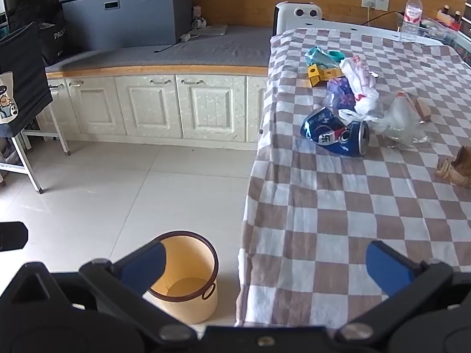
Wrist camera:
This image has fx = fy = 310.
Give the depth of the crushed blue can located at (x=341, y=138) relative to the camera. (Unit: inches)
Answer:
17.8 in
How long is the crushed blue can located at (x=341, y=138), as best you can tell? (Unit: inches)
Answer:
4.2 in
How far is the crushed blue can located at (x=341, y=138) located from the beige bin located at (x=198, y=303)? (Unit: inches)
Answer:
26.1 in
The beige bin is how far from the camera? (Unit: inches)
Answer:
32.8 in
